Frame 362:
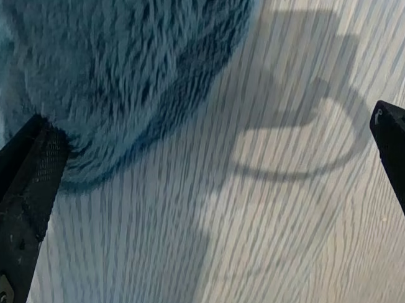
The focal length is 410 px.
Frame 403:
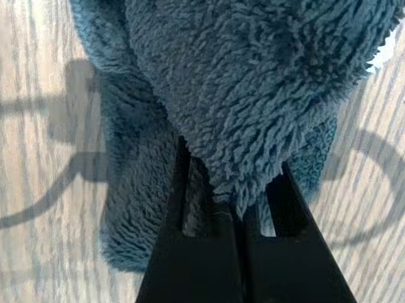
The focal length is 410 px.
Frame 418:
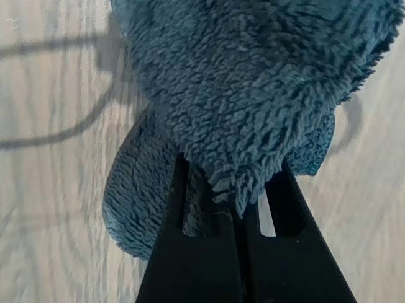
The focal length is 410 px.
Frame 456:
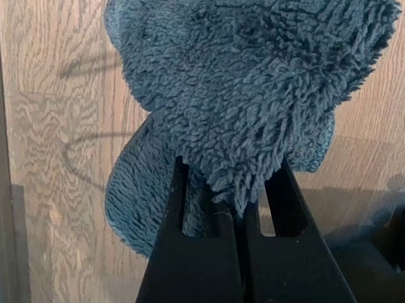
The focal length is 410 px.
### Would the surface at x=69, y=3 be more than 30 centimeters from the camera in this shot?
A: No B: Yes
B

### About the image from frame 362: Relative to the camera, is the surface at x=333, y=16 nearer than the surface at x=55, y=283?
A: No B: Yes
B

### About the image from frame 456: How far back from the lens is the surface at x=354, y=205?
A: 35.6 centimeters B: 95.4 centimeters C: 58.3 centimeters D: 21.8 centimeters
C

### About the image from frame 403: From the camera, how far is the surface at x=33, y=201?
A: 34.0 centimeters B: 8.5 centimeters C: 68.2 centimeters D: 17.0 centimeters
D

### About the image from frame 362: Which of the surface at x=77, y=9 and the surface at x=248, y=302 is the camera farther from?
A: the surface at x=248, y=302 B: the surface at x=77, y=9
A

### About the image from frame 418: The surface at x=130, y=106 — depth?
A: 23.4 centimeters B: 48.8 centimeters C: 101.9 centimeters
A

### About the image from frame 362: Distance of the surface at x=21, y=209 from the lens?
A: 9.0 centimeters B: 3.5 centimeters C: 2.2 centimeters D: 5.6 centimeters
A

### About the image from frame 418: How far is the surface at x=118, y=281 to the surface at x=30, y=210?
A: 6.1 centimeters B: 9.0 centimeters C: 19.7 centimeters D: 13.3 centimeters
B

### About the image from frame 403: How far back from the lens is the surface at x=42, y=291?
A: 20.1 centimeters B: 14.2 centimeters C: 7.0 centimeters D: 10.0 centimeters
A

